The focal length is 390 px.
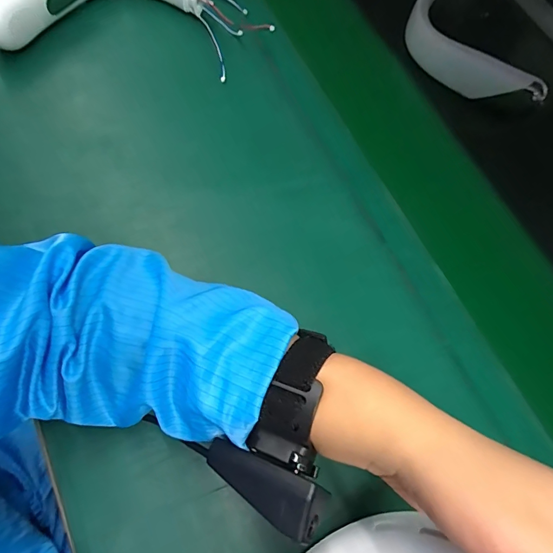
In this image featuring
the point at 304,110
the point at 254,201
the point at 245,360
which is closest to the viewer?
the point at 245,360

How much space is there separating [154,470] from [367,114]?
524mm

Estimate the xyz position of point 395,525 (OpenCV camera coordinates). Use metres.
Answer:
(0.081, 0.170, 0.271)

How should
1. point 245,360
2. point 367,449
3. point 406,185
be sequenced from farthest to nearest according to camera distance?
point 406,185 > point 245,360 > point 367,449

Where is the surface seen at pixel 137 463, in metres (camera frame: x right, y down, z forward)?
(-0.108, 0.145, 0.301)

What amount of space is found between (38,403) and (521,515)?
249 millimetres

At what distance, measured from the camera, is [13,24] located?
42.2 centimetres

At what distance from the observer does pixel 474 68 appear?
0.510m

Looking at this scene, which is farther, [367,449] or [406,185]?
[406,185]

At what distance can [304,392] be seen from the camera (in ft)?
0.677

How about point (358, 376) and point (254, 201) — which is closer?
point (358, 376)

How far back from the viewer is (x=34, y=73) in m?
0.432

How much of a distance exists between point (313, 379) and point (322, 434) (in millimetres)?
28

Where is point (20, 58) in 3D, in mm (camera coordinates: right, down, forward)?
(-285, -242, 429)

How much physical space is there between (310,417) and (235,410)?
0.040m

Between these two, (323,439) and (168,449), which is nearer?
(323,439)

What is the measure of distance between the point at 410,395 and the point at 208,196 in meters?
0.282

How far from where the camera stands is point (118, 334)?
0.233 meters

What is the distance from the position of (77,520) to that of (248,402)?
185 millimetres

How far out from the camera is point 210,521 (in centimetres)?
29.7

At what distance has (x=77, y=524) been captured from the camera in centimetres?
27.9

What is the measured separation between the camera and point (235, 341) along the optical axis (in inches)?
8.77

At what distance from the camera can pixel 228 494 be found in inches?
11.95
